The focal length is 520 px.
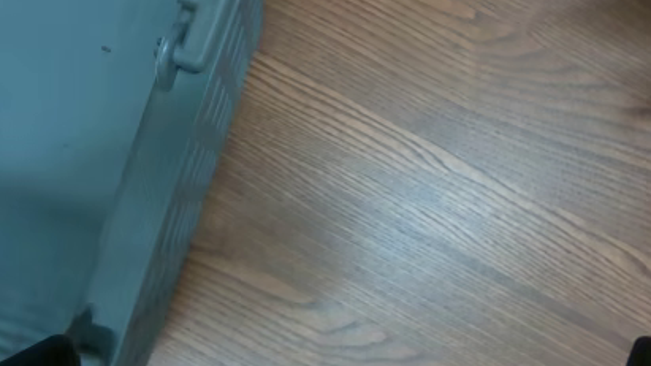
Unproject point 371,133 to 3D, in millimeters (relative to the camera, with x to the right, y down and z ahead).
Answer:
(39, -42, 436)

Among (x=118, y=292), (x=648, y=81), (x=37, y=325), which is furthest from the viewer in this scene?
(x=648, y=81)

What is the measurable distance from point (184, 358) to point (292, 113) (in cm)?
22.1

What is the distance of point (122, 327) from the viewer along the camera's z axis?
0.160 meters

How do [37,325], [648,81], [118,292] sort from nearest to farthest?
1. [118,292]
2. [37,325]
3. [648,81]

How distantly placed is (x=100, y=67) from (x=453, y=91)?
29.2cm

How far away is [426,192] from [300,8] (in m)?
0.190

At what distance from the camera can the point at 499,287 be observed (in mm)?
431

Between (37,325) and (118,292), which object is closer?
(118,292)

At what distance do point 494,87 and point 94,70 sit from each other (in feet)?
1.092

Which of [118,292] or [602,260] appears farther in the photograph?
[602,260]

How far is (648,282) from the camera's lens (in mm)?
434

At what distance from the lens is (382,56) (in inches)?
17.28

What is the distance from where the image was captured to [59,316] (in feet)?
1.346

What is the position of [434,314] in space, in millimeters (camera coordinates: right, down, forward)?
(92, 111, 429)

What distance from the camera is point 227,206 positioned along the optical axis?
1.414 feet

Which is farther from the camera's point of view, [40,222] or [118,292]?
[40,222]

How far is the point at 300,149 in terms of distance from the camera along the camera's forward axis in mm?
434

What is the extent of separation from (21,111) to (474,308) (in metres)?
0.403

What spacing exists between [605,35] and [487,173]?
0.540 feet

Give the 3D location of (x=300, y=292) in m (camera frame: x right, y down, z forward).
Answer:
(-0.021, 0.091, 0.429)

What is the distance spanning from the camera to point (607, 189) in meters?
0.437

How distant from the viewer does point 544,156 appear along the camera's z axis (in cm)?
43.7
